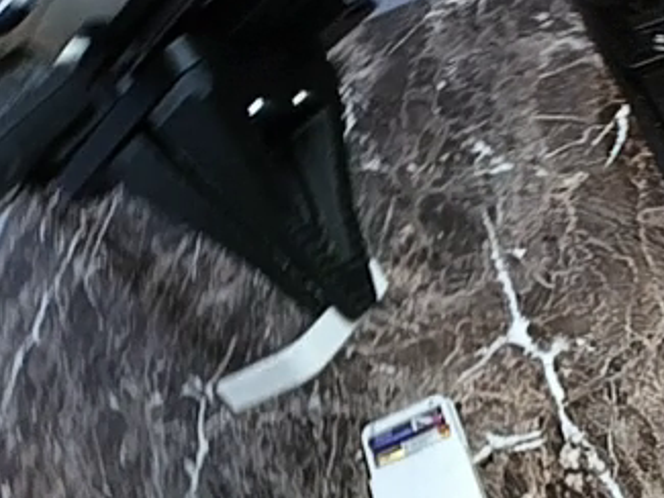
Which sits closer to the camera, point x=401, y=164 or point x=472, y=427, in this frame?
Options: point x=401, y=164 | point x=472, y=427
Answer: point x=472, y=427
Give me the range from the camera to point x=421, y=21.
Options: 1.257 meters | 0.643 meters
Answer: 0.643 meters
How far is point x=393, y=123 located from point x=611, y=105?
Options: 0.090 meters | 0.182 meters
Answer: 0.182 meters
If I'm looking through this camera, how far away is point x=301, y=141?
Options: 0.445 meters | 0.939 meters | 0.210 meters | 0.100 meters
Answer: 0.210 meters
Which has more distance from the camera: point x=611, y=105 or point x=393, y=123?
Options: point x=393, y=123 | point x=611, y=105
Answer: point x=393, y=123
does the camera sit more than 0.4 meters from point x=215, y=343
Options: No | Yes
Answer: Yes
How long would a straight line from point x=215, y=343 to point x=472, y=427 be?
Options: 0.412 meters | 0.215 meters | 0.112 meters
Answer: 0.215 meters
